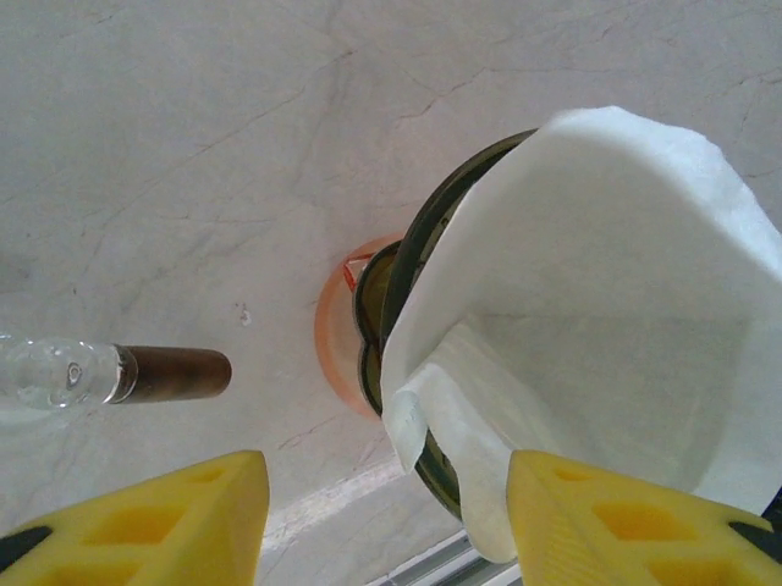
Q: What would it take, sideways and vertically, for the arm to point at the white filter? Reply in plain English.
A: The planar move that aligns the end effector with the white filter is 2.4 inches right and 0.1 inches up.
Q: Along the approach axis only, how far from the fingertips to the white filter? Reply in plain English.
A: Only counting the approach direction, the white filter is forward of the fingertip plane by 2.3 inches.
